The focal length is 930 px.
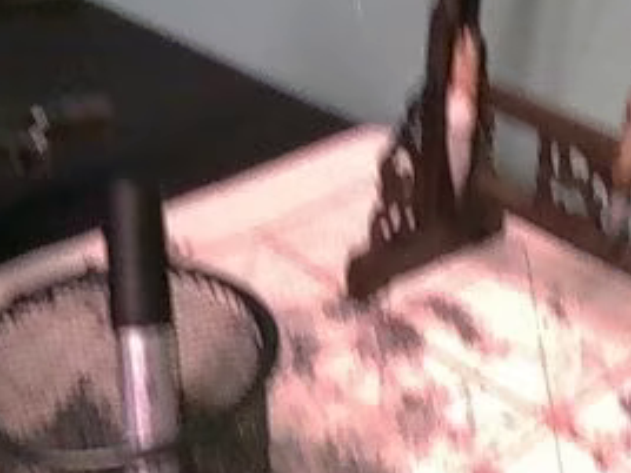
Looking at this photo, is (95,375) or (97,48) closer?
(95,375)

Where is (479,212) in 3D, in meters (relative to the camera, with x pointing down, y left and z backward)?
(-0.012, -0.083, -0.465)

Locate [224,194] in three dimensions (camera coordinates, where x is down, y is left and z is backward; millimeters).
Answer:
(-24, 50, -531)

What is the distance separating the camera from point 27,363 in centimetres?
30.1

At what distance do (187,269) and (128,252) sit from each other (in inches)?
0.95

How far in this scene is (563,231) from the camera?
0.388 metres

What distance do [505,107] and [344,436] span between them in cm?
15.3

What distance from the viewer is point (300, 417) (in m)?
0.378

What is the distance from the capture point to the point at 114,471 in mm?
241

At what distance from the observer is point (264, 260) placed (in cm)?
47.5

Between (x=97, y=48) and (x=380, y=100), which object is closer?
(x=380, y=100)

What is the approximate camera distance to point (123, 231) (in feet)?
0.943

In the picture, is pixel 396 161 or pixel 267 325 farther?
pixel 396 161

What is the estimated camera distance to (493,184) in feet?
1.361

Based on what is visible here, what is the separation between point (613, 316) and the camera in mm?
425

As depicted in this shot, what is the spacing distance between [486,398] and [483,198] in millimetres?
92

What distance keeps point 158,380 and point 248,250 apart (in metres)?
0.199
